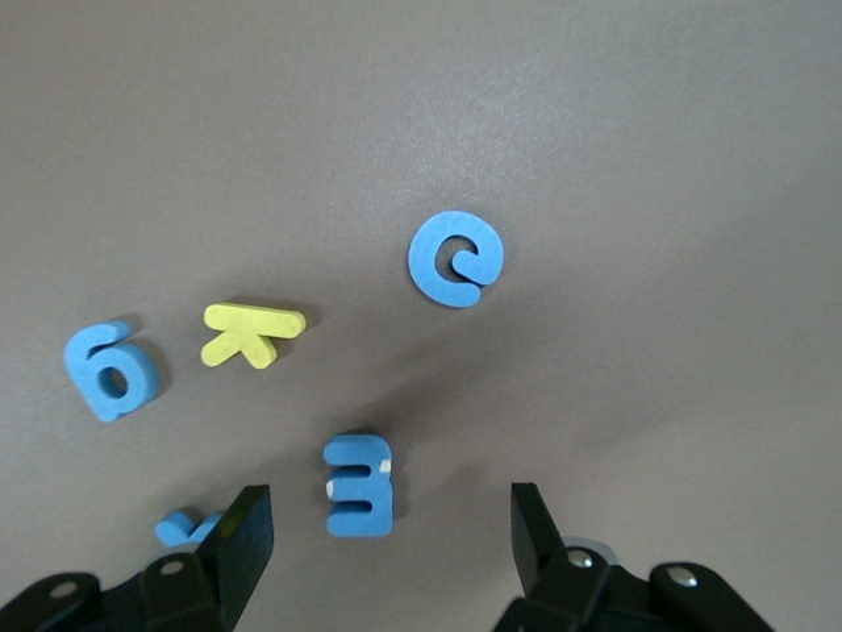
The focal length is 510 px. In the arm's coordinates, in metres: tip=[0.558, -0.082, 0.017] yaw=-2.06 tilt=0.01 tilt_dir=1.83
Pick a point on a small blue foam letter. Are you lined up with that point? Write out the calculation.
Small blue foam letter: at (358, 486)
Spot straight below the gripper: (393, 476)
Offset right in the picture ≈ -0.013 m
Offset up in the picture ≈ -0.003 m
Picture right, in the arm's axes = (cos(yaw), sin(yaw)) = (cos(-2.06), sin(-2.06)) = (-0.470, -0.883)
Picture up, in the arm's axes = (-sin(yaw), cos(yaw)) = (0.883, -0.470)
Move = offset right * picture right + offset up * picture up = -0.013 * (-0.470, -0.883) + (-0.003) * (0.883, -0.470) = (0.003, 0.013) m
New position = tip + move = (0.558, -0.082) + (0.003, 0.013) = (0.561, -0.069) m
Length of the move = sqrt(0.003^2 + 0.013^2) = 0.013 m
Lined up (within 0.02 m)? 0.013 < 0.02, so yes
